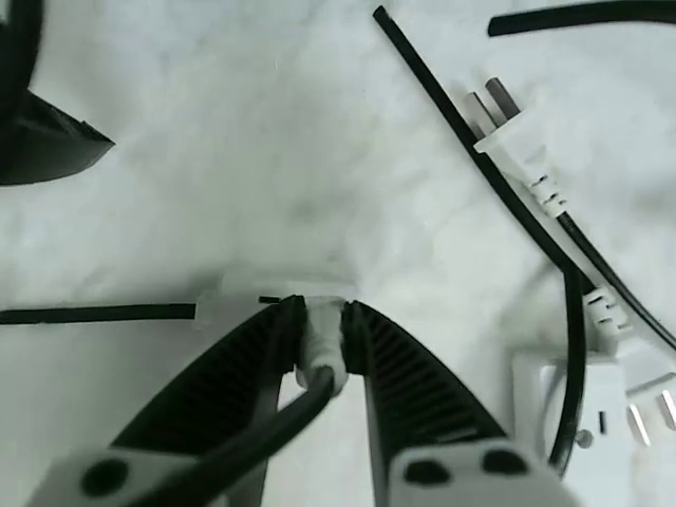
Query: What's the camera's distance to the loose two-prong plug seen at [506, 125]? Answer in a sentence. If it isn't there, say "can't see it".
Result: Judging by eye, the loose two-prong plug seen at [506, 125] is 163 millimeters from the camera.
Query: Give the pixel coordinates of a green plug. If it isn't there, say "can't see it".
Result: can't see it
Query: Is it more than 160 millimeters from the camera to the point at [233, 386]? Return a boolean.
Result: False
